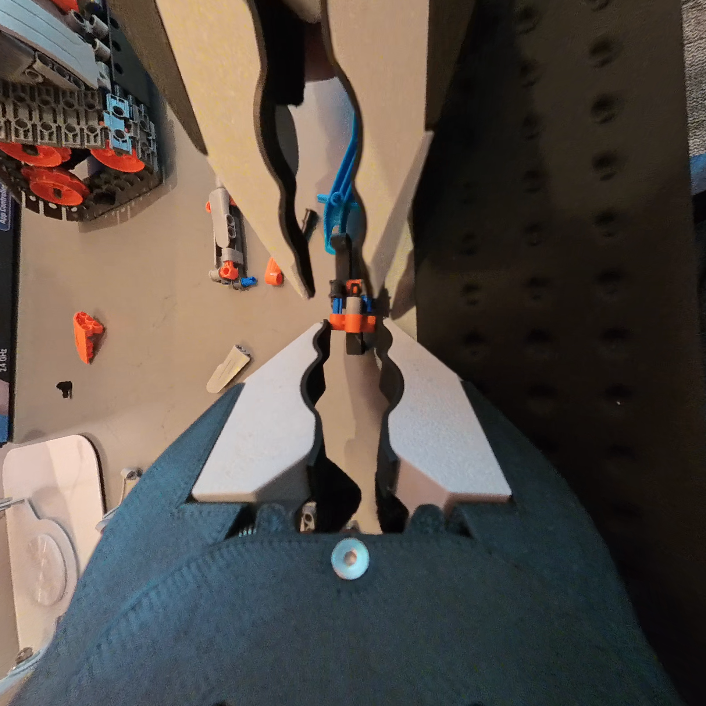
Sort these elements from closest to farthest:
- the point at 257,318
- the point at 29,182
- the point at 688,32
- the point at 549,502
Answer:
the point at 549,502, the point at 257,318, the point at 29,182, the point at 688,32

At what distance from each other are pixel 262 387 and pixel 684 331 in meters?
0.144

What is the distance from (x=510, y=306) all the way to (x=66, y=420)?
0.377 meters

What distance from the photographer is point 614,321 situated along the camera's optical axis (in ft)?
0.359

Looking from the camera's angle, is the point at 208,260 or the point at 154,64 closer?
the point at 154,64

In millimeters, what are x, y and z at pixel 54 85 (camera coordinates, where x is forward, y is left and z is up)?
(186, 187, 167)

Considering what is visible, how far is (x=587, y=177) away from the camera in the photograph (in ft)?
0.369

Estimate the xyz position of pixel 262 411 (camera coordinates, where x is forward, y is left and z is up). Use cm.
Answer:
(8.3, 2.5, -1.6)

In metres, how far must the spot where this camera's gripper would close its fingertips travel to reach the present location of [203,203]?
0.156

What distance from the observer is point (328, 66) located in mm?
119

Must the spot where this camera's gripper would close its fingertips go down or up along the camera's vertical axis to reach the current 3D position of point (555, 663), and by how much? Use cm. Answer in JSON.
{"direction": "down", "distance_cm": 5.6}

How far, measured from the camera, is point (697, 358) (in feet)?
0.333

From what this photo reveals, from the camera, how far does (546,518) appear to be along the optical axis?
58mm

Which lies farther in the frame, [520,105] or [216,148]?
[520,105]

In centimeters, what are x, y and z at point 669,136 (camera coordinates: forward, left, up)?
(10.4, -11.1, 7.6)

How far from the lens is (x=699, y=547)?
0.330ft

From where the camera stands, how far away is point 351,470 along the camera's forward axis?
0.170m

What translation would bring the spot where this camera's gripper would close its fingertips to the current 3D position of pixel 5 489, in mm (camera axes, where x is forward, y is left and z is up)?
(161, 367, -159)

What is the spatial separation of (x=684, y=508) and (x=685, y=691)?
62 millimetres

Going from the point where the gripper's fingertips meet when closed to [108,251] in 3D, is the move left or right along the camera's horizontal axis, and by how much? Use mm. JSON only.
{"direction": "left", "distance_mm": 211}

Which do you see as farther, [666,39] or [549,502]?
[666,39]

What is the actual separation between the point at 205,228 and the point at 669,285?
9.92 inches

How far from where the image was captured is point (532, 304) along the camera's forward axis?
0.391ft

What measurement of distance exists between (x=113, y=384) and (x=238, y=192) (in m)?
0.235

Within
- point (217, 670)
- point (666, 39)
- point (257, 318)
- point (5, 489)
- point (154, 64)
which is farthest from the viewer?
point (5, 489)

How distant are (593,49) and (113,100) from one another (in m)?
0.266

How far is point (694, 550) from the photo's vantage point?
101mm
